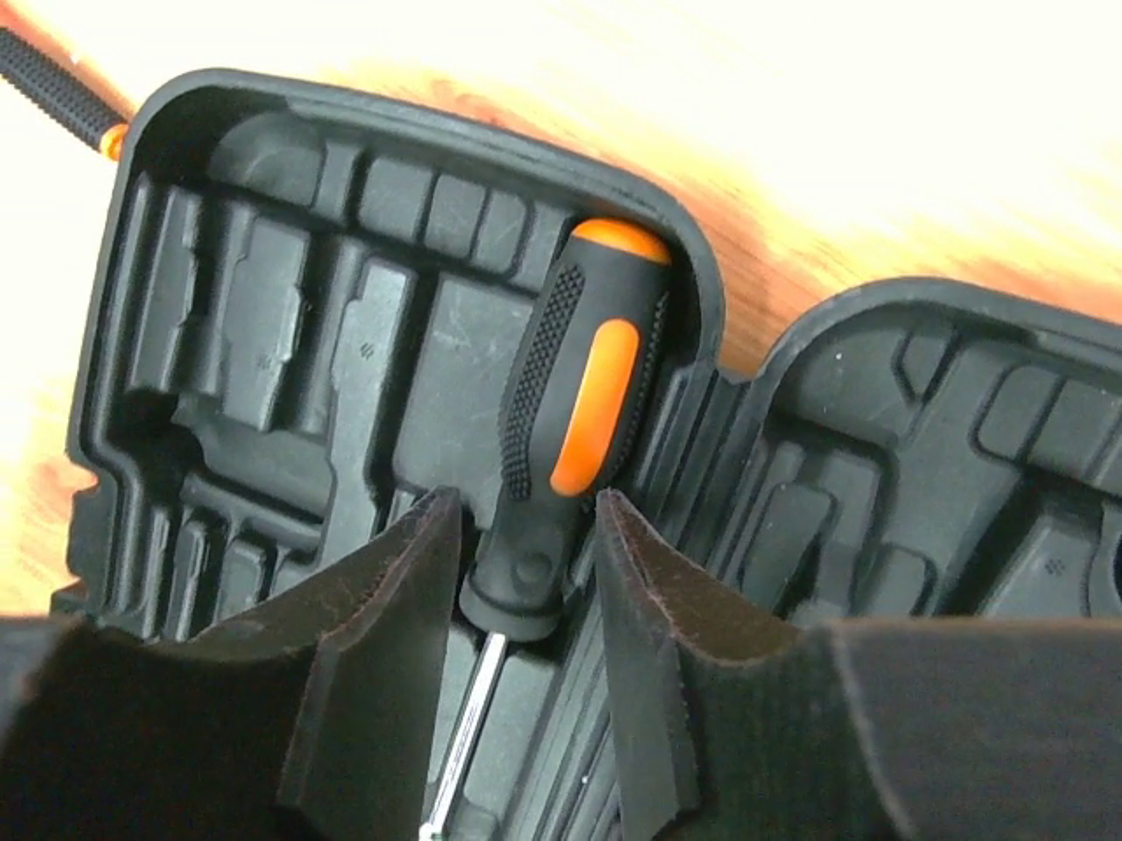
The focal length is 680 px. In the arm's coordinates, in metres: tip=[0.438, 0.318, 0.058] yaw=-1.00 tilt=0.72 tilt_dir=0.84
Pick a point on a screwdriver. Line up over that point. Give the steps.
Screwdriver: at (582, 372)
Spot straight below the gripper: (529, 502)
Gap right in the image ≈ 0.012 m
Gap up in the image ≈ 0.029 m
Image right, in the arm's axes = (cos(yaw), sin(yaw)) = (cos(-1.00), sin(-1.00)) = (0.540, -0.841)
Image up, in the arm's axes = (-sin(yaw), cos(yaw)) = (0.841, 0.540)
Move = gap right × image right + gap up × image up = 0.012 × (0.540, -0.841) + 0.029 × (0.841, 0.540) = (0.031, 0.006) m
Target = tip + move = (0.438, 0.318) + (0.031, 0.006) = (0.469, 0.324) m
Distance to move = √(0.031² + 0.006²) = 0.032 m
Already lined up (within 0.02 m)? 0.032 ≥ 0.02, so no
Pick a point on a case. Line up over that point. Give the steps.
Case: at (325, 254)
Spot straight below the gripper: (529, 502)
Gap right in the image ≈ -0.055 m
Gap up in the image ≈ 0.055 m
Image right, in the arm's axes = (cos(yaw), sin(yaw)) = (cos(-1.00), sin(-1.00)) = (0.540, -0.841)
Image up, in the arm's axes = (-sin(yaw), cos(yaw)) = (0.841, 0.540)
Move = gap right × image right + gap up × image up = -0.055 × (0.540, -0.841) + 0.055 × (0.841, 0.540) = (0.017, 0.076) m
Target = tip + move = (0.438, 0.318) + (0.017, 0.076) = (0.455, 0.394) m
Distance to move = √(0.017² + 0.076²) = 0.078 m
Already lined up (within 0.02 m)? 0.078 ≥ 0.02, so no
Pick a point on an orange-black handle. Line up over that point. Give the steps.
Orange-black handle: at (32, 74)
Spot straight below the gripper: (529, 502)
Gap right in the image ≈ -0.148 m
Gap up in the image ≈ 0.106 m
Image right, in the arm's axes = (cos(yaw), sin(yaw)) = (cos(-1.00), sin(-1.00)) = (0.540, -0.841)
Image up, in the arm's axes = (-sin(yaw), cos(yaw)) = (0.841, 0.540)
Move = gap right × image right + gap up × image up = -0.148 × (0.540, -0.841) + 0.106 × (0.841, 0.540) = (0.009, 0.182) m
Target = tip + move = (0.438, 0.318) + (0.009, 0.182) = (0.447, 0.500) m
Distance to move = √(0.009² + 0.182²) = 0.182 m
Already lined up (within 0.02 m)? 0.182 ≥ 0.02, so no
